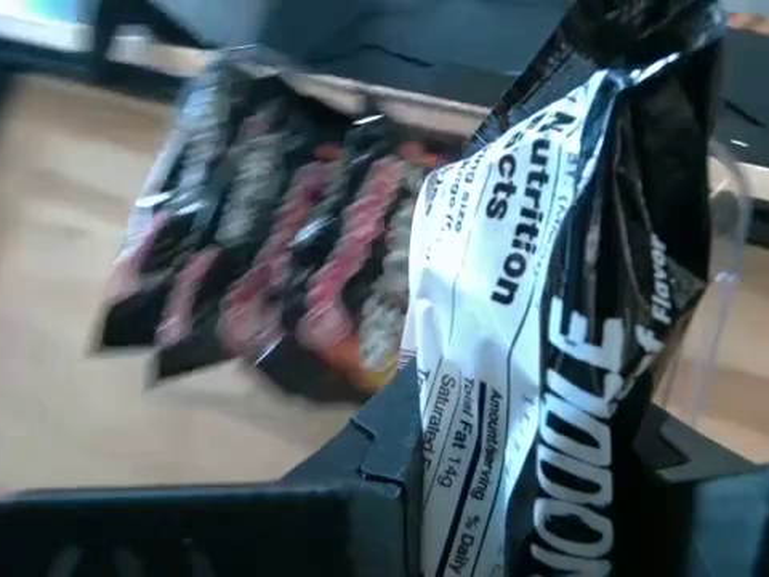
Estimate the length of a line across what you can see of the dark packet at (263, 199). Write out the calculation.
True size ~ 13.6 cm
Opposite edges: (196, 368), (305, 97)
Size in pixels = sqrt((305 - 196)**2 + (368 - 97)**2) = 292 px
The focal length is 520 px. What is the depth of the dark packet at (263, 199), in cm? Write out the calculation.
Distance from the camera = focal length * true size / size in pixels = 520 * 13.6 / 292 = 24.2 cm
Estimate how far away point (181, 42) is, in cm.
37.3
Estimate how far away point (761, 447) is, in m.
0.27
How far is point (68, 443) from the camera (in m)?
0.37
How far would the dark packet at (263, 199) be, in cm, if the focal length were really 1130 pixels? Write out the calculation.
Distance from the camera = focal length * true size / size in pixels = 1130 * 13.6 / 292 = 52.6 cm
